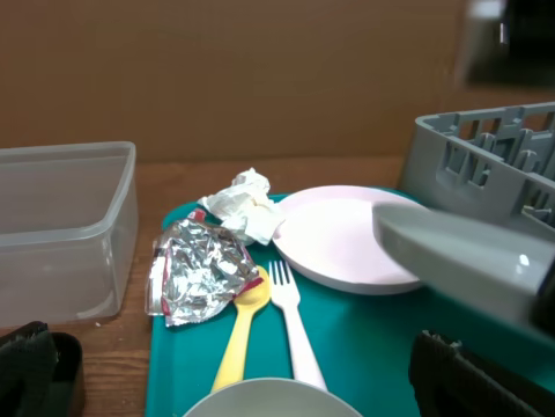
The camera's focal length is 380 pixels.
Input: Left or right of the gripper: the white napkin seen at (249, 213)? Reply in plain English.
Output: Should be right.
